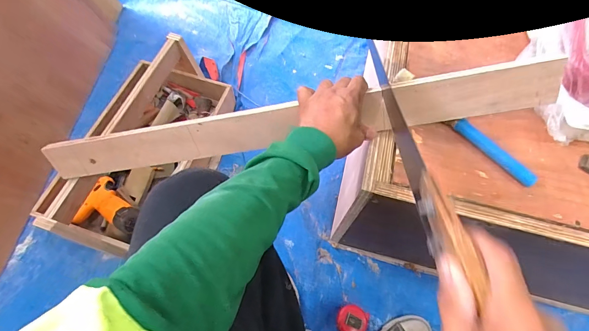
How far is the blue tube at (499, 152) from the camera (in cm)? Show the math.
Opposite edges: (455, 121), (535, 184)
Real size ≈ 15.5 cm
Apparent size = sqrt((535 - 455)^2 + (184 - 121)^2) = 102 px
Focal length ≈ 320 px
Distance from the camera = focal length * real size / apparent size = 320 * 15.5 / 102 = 48.6 cm
